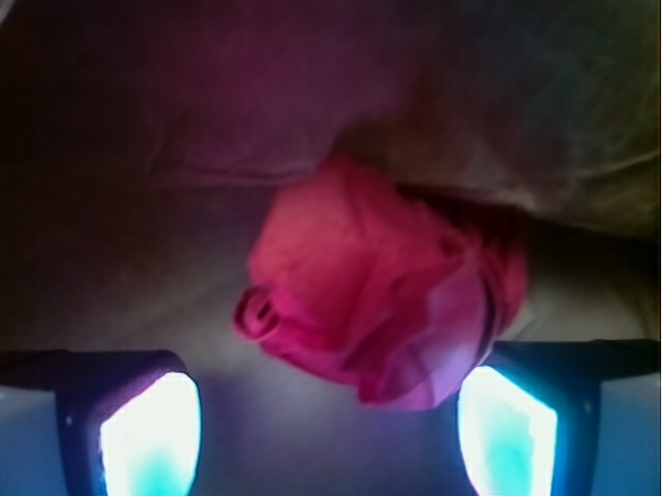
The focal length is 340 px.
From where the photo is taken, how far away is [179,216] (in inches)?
3.36

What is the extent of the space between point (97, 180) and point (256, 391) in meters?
0.066

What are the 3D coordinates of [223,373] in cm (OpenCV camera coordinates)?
(-2.3, 3.1, 8.7)

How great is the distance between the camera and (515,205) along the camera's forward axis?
81 mm

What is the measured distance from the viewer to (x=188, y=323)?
0.087 m

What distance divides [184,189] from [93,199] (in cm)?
2.2

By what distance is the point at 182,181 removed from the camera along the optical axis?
0.084 meters

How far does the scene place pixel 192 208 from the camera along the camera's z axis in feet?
0.281

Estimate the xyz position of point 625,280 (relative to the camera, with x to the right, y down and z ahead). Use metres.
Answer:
(0.084, 0.007, 0.085)

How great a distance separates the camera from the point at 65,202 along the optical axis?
0.080 meters

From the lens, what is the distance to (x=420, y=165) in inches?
3.19

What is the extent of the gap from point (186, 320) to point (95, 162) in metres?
0.045

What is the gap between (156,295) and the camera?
86 millimetres

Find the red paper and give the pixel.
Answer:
(383,284)
